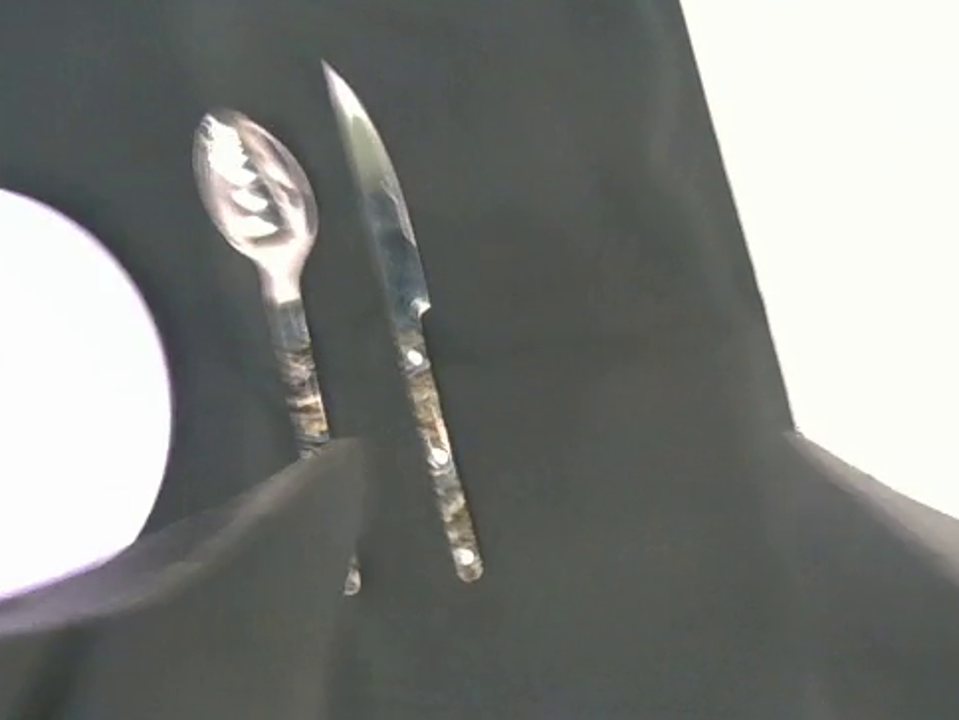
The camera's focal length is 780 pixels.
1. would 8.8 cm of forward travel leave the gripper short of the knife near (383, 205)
yes
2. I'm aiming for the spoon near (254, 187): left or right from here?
left
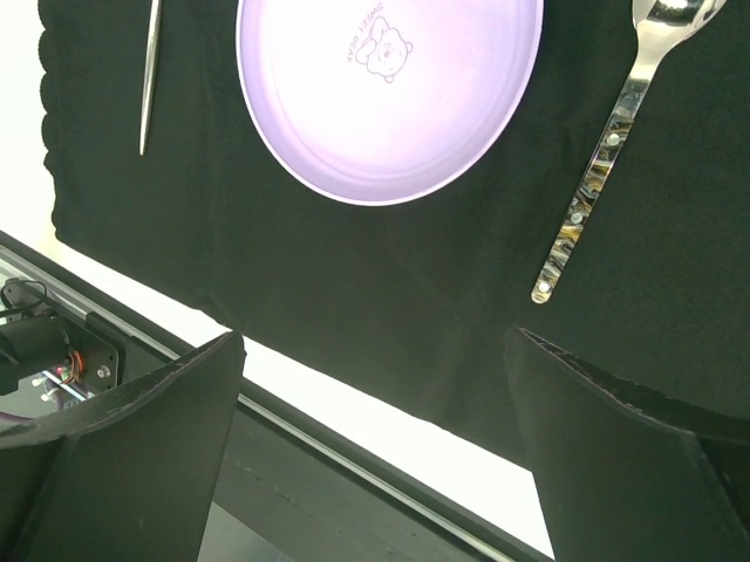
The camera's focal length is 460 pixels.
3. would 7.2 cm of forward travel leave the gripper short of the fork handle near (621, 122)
yes
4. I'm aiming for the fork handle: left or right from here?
right
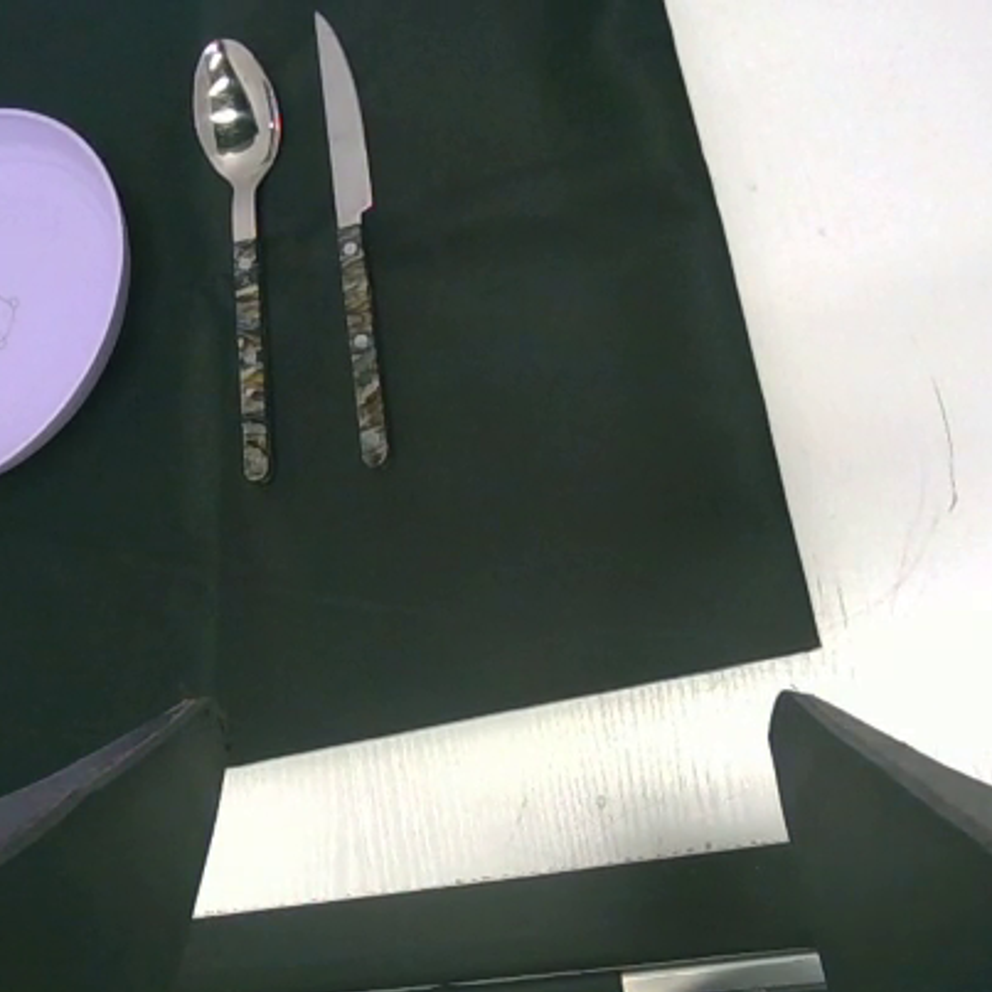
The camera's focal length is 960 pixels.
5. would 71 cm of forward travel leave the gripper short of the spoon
no
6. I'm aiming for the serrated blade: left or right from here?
left
